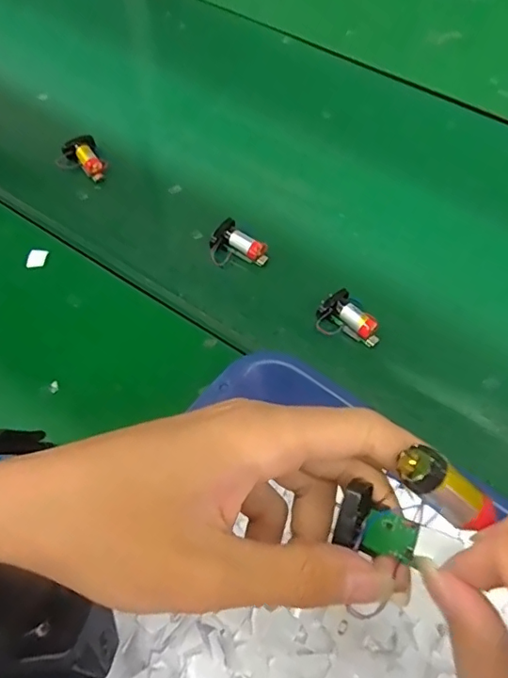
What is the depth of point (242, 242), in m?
0.46
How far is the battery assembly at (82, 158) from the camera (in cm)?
52.7
